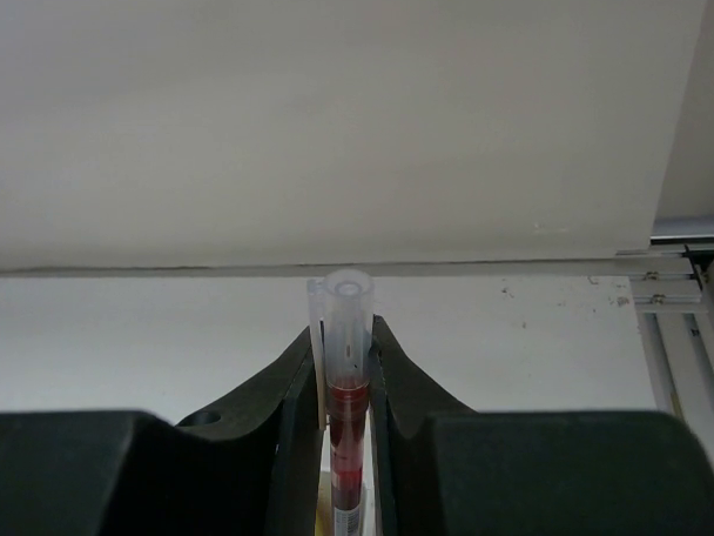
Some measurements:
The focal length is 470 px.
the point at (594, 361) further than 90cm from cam No.
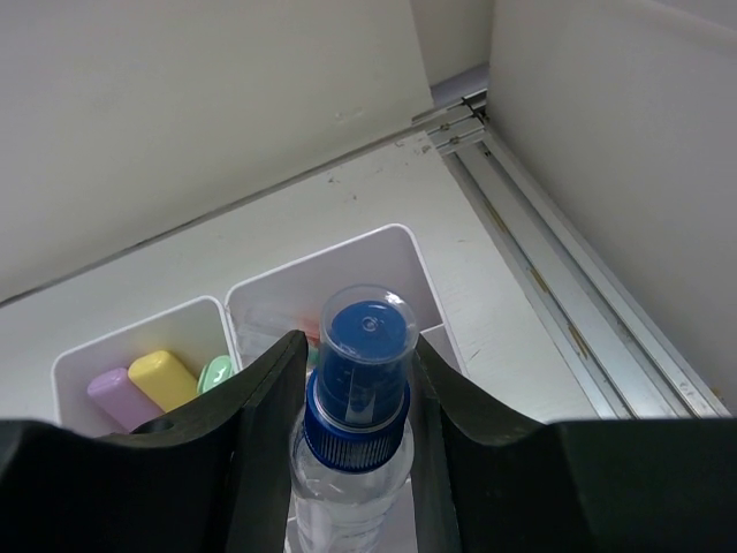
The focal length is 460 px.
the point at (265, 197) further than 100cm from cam No.
